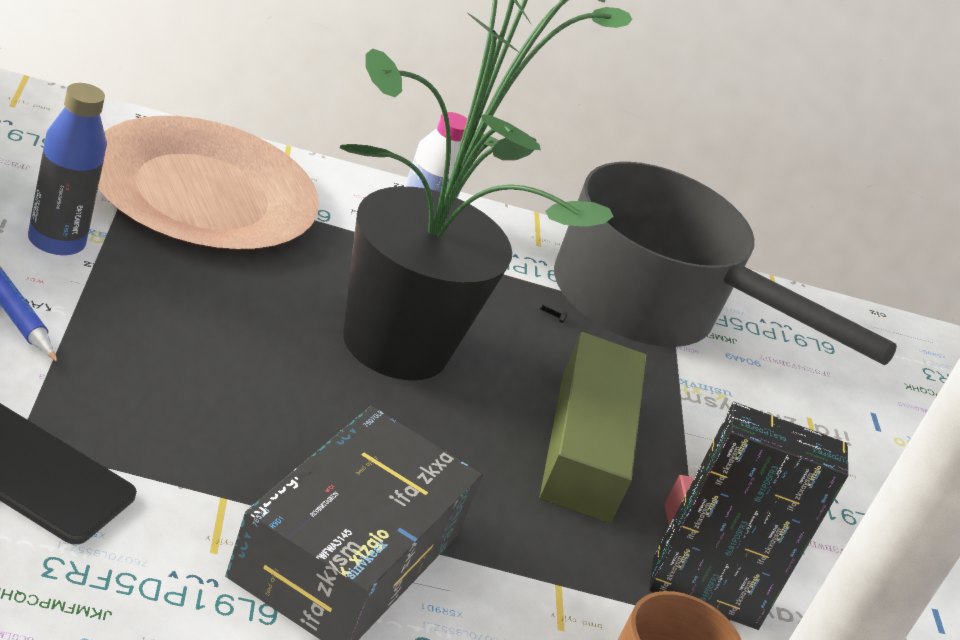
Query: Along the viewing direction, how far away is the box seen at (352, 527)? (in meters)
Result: Estimated at 1.12 meters.
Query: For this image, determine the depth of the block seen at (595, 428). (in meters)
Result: 1.32 meters or so.
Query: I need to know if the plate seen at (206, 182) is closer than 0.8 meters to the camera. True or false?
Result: false
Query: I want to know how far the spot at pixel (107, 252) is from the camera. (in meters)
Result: I'd estimate 1.39 meters.
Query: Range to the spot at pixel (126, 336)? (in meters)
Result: Its depth is about 1.31 meters.
